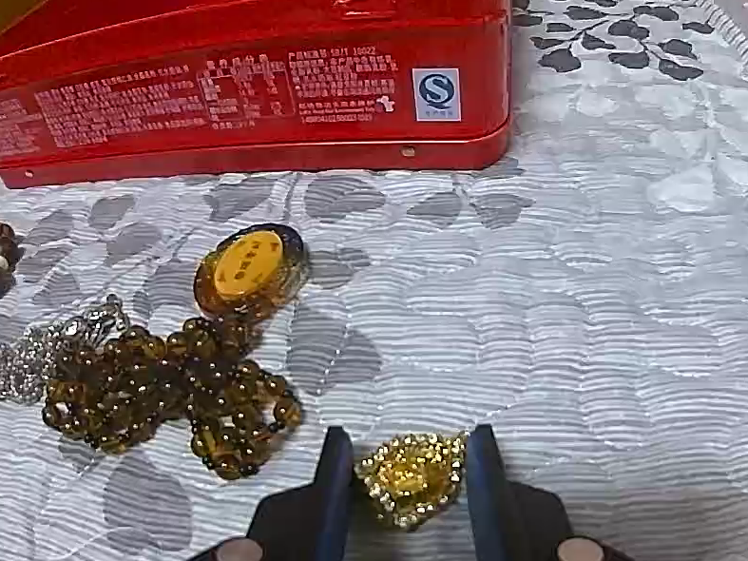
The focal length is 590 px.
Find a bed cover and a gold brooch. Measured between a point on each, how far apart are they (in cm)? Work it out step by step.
Bed cover: pixel (645, 299), depth ≈ 15.2 cm
Gold brooch: pixel (410, 477), depth ≈ 11.7 cm
Difference in the image plane ≈ 7.5 cm
Depth difference = 15.2 - 11.7 = 3.5 cm
Total distance = √(difference in the image plane² + depth difference²) = √(7.5² + 3.5²) = 8.3 cm
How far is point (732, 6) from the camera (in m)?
0.304
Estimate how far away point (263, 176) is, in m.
0.211
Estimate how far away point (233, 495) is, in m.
0.126
